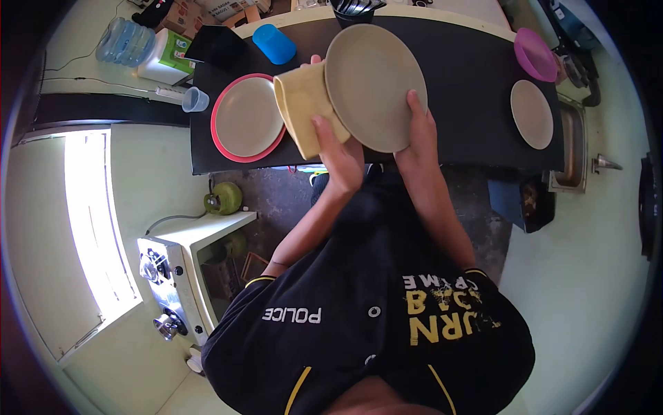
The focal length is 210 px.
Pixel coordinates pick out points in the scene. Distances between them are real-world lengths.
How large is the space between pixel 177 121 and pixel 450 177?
7.056ft

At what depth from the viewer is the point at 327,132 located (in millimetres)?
220

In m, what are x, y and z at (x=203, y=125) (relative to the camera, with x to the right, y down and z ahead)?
(-0.378, -0.239, 0.508)

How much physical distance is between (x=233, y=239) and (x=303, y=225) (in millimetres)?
1548

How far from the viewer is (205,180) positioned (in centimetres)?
140.8

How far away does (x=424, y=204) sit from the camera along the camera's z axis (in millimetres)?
310

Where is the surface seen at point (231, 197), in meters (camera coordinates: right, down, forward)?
(-0.793, -0.072, 1.543)

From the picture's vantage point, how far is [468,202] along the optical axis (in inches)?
55.40

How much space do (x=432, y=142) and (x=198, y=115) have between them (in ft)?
2.021

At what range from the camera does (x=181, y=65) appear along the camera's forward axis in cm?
82.3

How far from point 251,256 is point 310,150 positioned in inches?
71.18

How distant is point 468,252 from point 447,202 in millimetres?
122

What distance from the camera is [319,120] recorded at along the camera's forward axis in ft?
0.696

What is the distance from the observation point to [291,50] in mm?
410

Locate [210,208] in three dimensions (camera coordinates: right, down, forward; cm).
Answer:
(-97.0, 1.7, 149.2)

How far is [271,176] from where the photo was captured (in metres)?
1.607

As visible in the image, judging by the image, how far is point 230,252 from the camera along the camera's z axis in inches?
60.17
